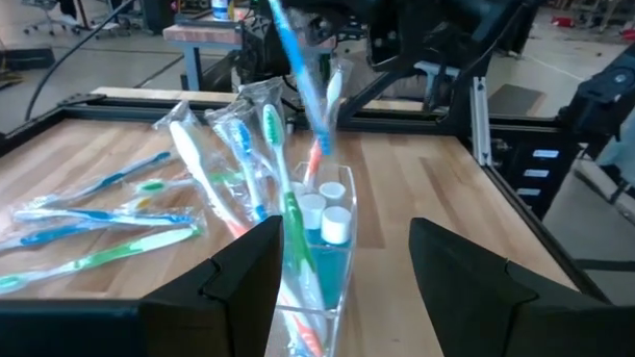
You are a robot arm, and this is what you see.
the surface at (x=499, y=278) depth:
0.07 m
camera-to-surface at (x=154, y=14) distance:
4.49 m
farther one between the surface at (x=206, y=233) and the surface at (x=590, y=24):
The surface at (x=590, y=24)
